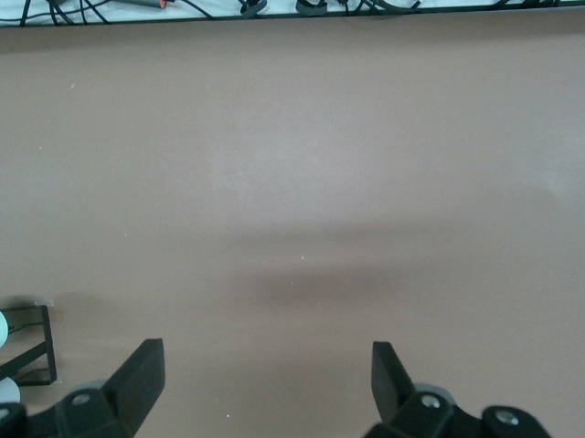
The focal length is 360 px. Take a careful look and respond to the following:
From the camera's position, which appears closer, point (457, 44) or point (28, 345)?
point (457, 44)

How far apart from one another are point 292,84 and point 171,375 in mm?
514

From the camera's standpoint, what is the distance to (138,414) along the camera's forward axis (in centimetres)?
12.5

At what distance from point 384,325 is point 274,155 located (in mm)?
327

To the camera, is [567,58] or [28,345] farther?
[28,345]

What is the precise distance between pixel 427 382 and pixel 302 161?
41.9cm

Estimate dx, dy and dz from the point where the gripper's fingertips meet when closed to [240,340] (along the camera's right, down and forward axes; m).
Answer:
(-0.078, 0.139, 0.417)

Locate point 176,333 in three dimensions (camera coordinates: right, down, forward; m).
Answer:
(-0.194, 0.187, 0.581)

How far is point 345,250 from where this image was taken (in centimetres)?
56.7

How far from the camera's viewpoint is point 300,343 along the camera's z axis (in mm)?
580

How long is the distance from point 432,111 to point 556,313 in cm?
38.7

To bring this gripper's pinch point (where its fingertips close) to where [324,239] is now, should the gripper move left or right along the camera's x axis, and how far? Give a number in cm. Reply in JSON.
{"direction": "right", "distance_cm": 5.9}

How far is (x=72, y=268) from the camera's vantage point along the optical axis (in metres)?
0.57

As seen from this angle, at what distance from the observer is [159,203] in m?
0.56

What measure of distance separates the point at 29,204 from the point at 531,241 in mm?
811

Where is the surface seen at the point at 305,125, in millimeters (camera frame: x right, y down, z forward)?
(17, -148, 552)

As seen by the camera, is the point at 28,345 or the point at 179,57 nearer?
the point at 179,57

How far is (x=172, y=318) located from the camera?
57.9 cm

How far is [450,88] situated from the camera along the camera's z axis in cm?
54.6

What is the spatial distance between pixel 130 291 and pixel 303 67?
45.3cm

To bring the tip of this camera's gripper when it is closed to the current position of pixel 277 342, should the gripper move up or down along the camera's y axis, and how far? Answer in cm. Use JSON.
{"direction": "down", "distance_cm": 14.1}

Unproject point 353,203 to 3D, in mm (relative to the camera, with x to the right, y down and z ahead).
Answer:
(92, -28, 561)

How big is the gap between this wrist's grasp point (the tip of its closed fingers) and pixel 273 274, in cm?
40.9

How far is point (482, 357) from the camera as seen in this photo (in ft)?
1.90

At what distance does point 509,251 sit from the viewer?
566mm
